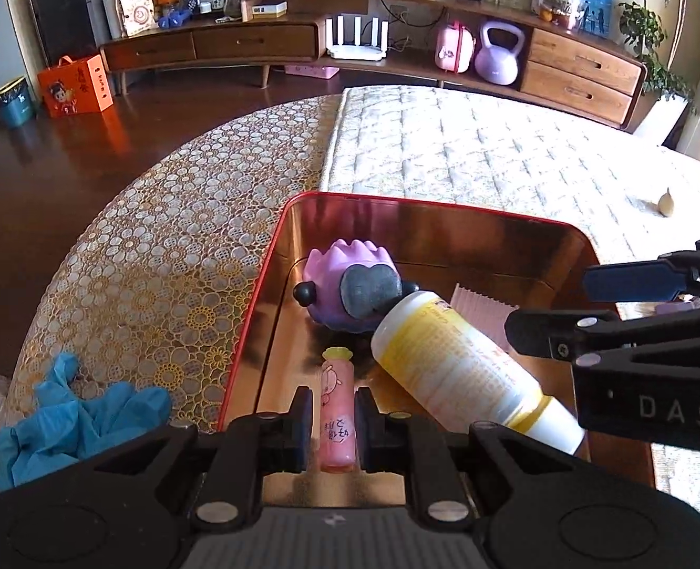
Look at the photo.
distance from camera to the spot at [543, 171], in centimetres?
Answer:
The depth is 36.6 centimetres.
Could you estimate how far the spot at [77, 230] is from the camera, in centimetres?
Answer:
It's about 104.6 centimetres away.
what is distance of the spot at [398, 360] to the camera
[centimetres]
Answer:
That's 17.4 centimetres.
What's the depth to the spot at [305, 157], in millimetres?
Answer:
Estimated at 366 millimetres.
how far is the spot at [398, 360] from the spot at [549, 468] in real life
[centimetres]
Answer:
10.7 centimetres
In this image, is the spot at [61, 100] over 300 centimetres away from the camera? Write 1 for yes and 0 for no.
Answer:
0
